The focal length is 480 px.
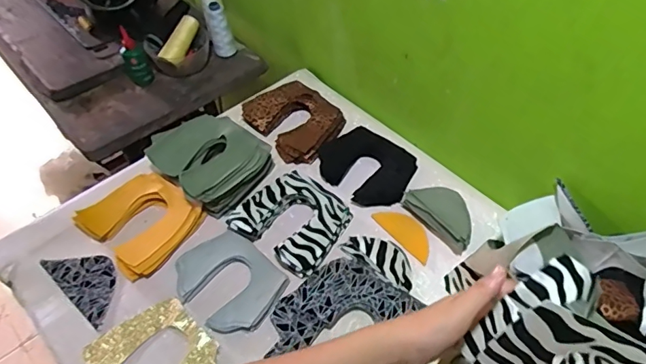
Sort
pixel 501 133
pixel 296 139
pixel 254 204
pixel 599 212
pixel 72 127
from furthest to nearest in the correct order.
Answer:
1. pixel 72 127
2. pixel 296 139
3. pixel 254 204
4. pixel 501 133
5. pixel 599 212

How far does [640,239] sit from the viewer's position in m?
0.526

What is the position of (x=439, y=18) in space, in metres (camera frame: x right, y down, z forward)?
(0.163, -0.227, 0.641)

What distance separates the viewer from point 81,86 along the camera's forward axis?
39.04 inches

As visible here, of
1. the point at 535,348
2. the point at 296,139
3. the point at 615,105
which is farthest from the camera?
the point at 296,139

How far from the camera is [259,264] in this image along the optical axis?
707 millimetres

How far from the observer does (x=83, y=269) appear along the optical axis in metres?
0.730

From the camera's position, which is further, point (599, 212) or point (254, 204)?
point (254, 204)

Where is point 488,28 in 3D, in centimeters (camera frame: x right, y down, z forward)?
(21.4, -19.8, 58.9)

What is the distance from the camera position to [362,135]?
0.830 m

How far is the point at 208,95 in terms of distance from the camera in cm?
98.6

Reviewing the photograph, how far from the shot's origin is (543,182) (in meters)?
0.645

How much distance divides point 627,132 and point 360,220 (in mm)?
388

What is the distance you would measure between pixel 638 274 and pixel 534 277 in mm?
218

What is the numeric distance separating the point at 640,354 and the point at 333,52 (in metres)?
0.731

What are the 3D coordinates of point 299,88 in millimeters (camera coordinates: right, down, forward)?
(-40, -175, 895)

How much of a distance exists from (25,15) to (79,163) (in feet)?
1.916

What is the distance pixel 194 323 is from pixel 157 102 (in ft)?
1.634

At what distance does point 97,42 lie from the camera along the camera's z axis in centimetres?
105.1

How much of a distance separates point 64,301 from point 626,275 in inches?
28.66

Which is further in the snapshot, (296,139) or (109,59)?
(109,59)

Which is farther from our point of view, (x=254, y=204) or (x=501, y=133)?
(x=254, y=204)

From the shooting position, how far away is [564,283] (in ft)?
1.259
